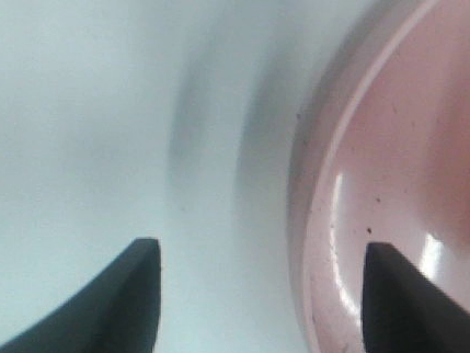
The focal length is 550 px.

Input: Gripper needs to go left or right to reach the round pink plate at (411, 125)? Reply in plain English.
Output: Confirmed: right.
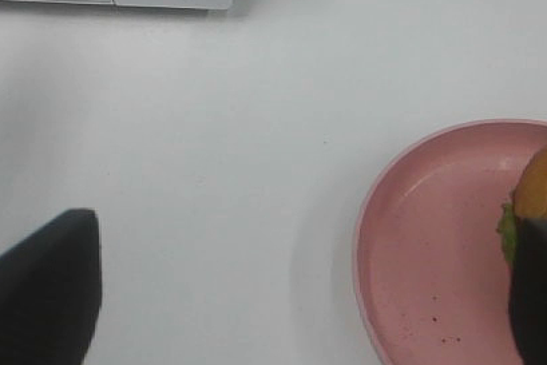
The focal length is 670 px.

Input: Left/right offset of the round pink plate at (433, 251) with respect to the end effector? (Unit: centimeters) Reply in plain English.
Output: My estimate is 7.4 cm to the right.
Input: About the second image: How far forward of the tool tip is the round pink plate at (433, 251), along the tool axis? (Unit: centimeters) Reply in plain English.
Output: Something like 22.2 cm.
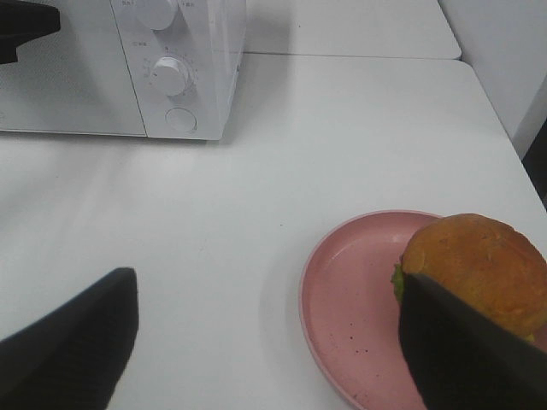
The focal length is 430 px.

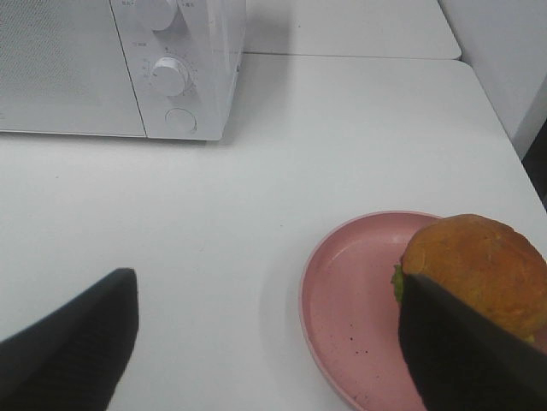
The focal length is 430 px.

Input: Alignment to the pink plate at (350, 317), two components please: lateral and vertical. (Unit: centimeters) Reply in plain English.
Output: The offset is 7.1 cm to the right and 16.3 cm down.
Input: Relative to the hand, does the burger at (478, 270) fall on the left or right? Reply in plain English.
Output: The answer is right.
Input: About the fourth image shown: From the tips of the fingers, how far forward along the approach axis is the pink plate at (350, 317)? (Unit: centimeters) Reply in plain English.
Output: Approximately 20.3 cm.
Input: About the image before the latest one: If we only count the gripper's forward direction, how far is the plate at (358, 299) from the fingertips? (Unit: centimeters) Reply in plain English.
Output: Approx. 21.9 cm.
